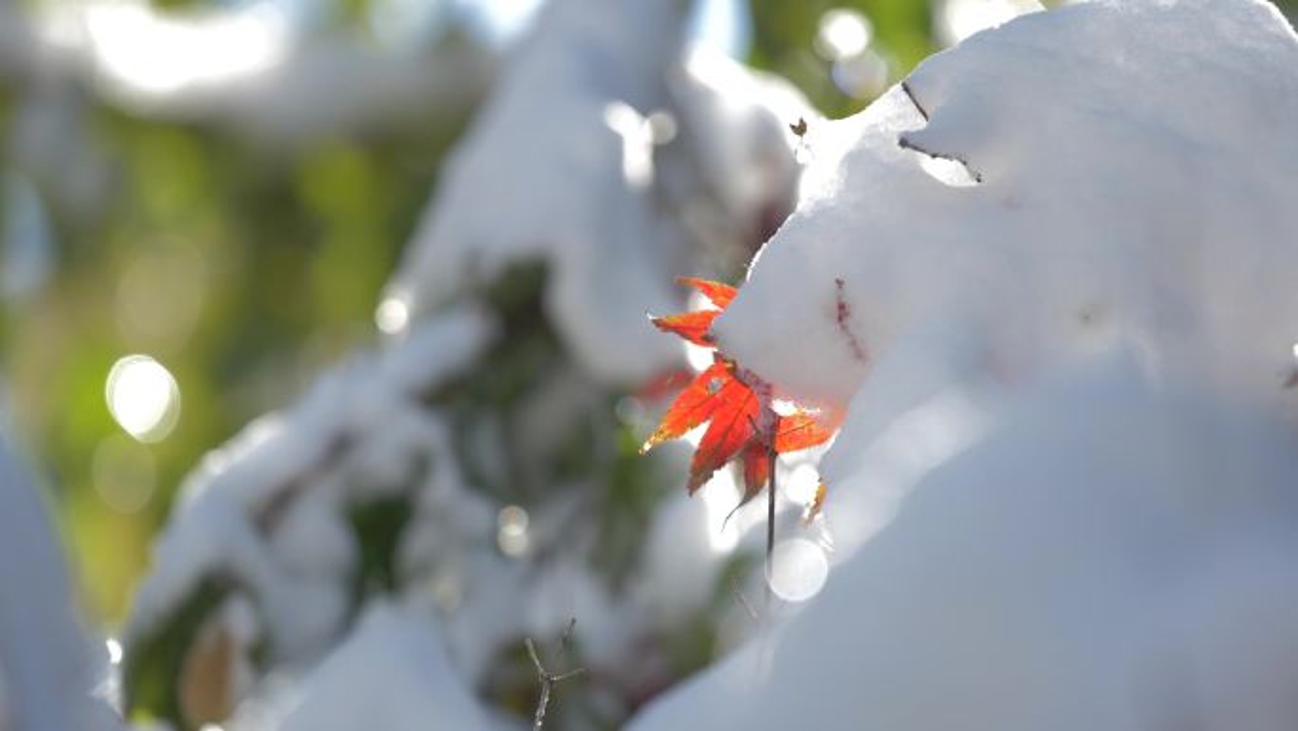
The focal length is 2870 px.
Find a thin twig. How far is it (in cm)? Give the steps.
Position in the image: (771, 524)
Edges: (769, 612), (773, 437)
Size in pixels = sqrt((773 - 769)^2 + (612 - 437)^2) = 175 px
Actual size: about 4.5 cm
Distance from the camera = focal length * actual size / size in pixels = 2870 * 4.5 / 175 = 73.8 cm
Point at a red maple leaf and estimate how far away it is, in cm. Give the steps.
Position in the image: (729, 407)
Edges: (682, 280), (765, 485)
Size in pixels = sqrt((765 - 682)^2 + (485 - 280)^2) = 221 px
Actual size: about 5.9 cm
Distance from the camera = focal length * actual size / size in pixels = 2870 * 5.9 / 221 = 76.6 cm
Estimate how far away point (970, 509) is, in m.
0.64
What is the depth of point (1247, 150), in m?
0.69
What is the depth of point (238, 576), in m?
1.10
